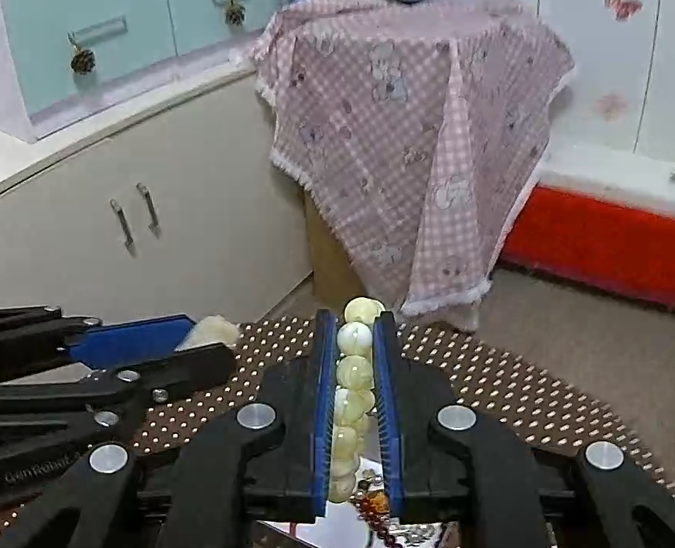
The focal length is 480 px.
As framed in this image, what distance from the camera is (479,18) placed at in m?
0.991

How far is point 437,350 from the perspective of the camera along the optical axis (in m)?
0.402

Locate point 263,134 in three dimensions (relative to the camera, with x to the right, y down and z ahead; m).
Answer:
(-0.179, -0.331, 1.105)

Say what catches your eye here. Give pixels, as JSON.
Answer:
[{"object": "pale yellow bead bracelet", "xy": [354, 379]}]

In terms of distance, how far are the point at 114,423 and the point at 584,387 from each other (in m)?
1.258

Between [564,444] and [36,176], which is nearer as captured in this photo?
[564,444]

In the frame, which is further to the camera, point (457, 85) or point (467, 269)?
point (467, 269)

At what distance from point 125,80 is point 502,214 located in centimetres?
100.8

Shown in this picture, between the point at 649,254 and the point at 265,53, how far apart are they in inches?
45.83

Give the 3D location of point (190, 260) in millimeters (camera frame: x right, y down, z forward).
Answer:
(-332, -25, 1046)

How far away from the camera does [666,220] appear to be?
108.4 centimetres

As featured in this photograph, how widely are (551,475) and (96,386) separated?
129mm

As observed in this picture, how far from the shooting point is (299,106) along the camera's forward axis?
1.080m

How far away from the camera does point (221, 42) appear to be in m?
1.012

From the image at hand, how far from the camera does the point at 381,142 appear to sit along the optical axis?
1.006 meters

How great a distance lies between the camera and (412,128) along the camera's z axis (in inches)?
37.02

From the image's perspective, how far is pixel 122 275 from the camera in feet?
2.947

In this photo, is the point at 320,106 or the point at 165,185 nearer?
the point at 165,185
